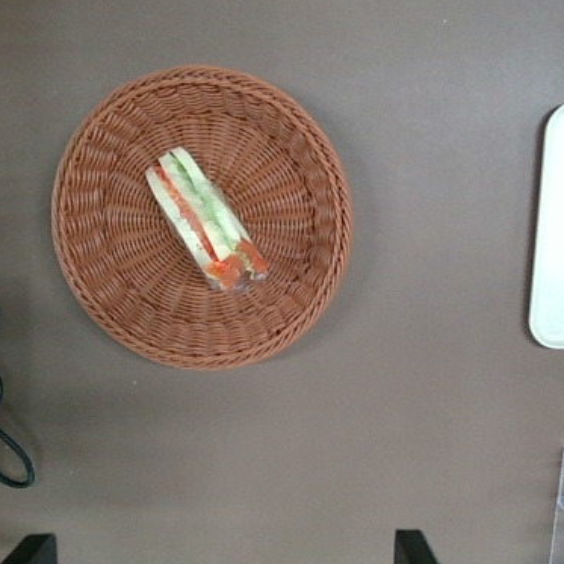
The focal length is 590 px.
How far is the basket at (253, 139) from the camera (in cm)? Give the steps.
Real span ≈ 29.2 cm
Opposite edges: (201, 67), (201, 368)
Apparent span = 368 − 67 = 301 px
Depth = focal length × real span ÷ apparent span = 590 × 29.2 ÷ 301 = 57.2 cm
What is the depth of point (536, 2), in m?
0.588
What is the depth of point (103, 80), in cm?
59.4
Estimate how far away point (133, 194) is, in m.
0.605
